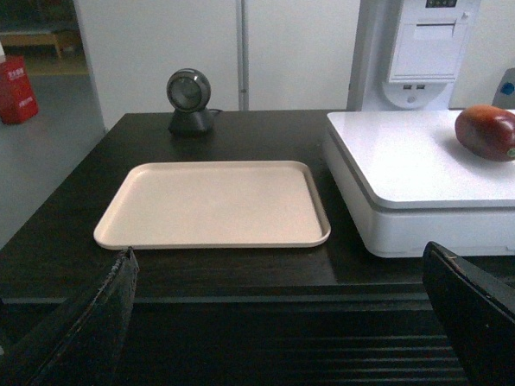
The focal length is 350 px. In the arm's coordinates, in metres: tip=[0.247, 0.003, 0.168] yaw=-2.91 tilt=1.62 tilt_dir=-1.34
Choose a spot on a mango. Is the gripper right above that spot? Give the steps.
Mango: at (486, 132)
Spot straight below the gripper: below the image
Error right in the image ~ 0.271 m
Error up in the image ~ 0.304 m
Image right, in the arm's axes = (cos(yaw), sin(yaw)) = (cos(-2.91), sin(-2.91)) = (-0.973, -0.230)
Image up, in the arm's axes = (-sin(yaw), cos(yaw)) = (0.230, -0.973)
Move = error right * image right + error up * image up = 0.271 * (-0.973, -0.230) + 0.304 * (0.230, -0.973) = (-0.194, -0.358) m
New position = tip + move = (0.247, 0.003) + (-0.194, -0.358) = (0.053, -0.355) m
Distance to move = sqrt((-0.194)**2 + (-0.358)**2) = 0.407 m
Lined up (within 0.02 m)? 0.407 >= 0.02, so no
